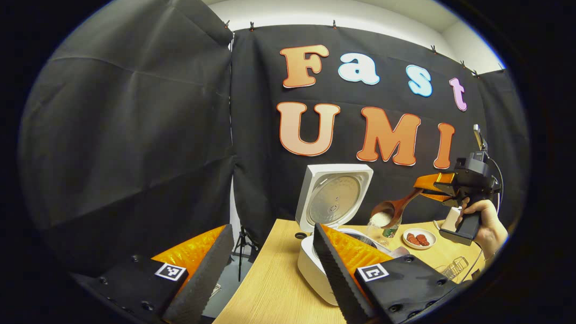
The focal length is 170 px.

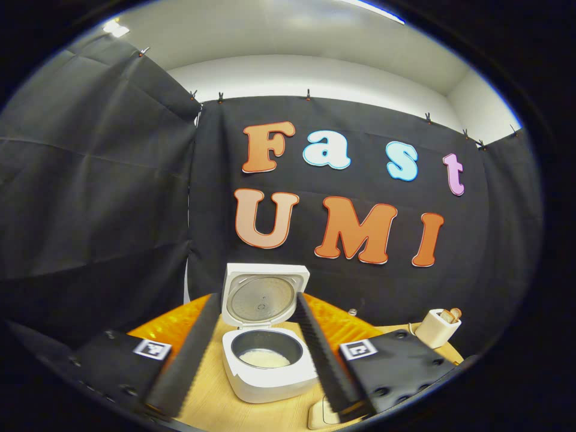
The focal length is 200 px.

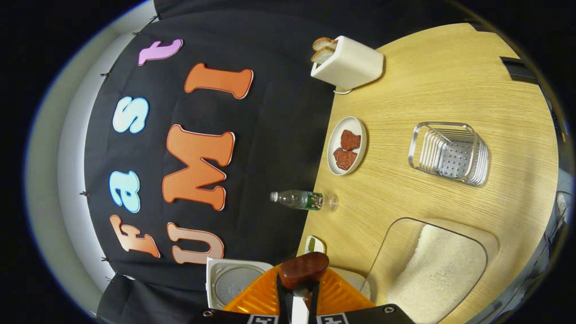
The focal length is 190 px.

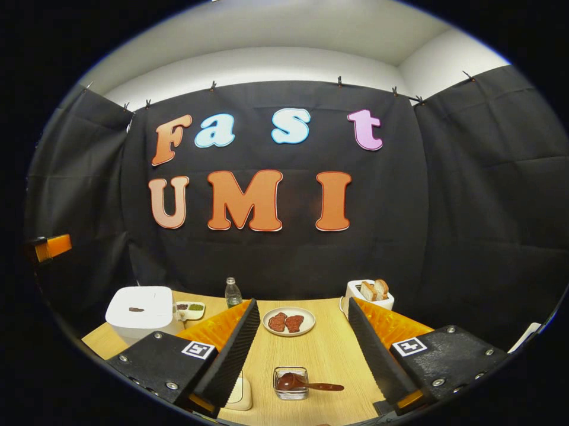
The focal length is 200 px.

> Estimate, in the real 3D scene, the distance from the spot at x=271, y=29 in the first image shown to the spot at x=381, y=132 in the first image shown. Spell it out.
Ninety-eight centimetres.
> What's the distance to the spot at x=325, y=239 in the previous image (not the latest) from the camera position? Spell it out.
Sixty-two centimetres.
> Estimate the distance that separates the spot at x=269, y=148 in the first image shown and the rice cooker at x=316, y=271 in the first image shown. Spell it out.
Seventy-eight centimetres.
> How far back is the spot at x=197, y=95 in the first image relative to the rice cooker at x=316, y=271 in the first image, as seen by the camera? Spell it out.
Twenty-five centimetres.
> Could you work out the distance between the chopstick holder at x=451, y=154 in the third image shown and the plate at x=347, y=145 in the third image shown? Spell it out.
Thirty-eight centimetres.
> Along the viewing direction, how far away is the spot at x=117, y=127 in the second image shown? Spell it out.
Forty-one centimetres.
